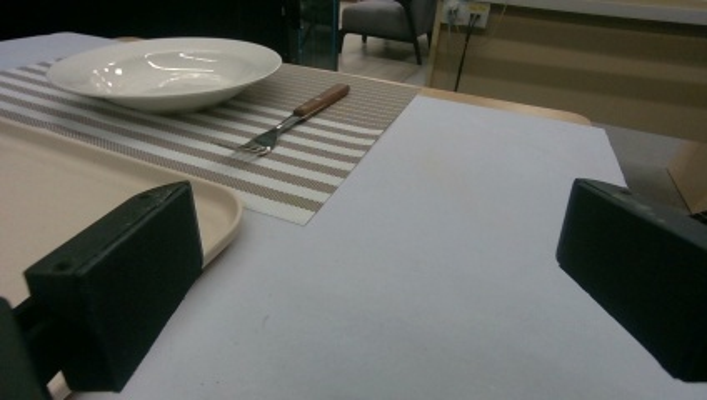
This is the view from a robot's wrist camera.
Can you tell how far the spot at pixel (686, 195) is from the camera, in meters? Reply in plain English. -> Relative to the camera, the spot at pixel (686, 195) sits at a depth of 1.67 m.
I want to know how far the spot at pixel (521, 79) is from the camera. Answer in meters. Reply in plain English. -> The range from the camera to the spot at pixel (521, 79) is 1.40 m.
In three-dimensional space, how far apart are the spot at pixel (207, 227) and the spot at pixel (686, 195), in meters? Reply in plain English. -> As the crow flies, the spot at pixel (207, 227) to the spot at pixel (686, 195) is 2.19 m.
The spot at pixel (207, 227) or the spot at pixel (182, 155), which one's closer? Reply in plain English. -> The spot at pixel (182, 155) and the spot at pixel (207, 227) differ in depth, and the closer of them is the spot at pixel (207, 227).
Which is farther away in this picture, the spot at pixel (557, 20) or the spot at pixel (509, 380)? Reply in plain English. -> Looking at the spot at pixel (557, 20) and the spot at pixel (509, 380), the one further back is the spot at pixel (557, 20).
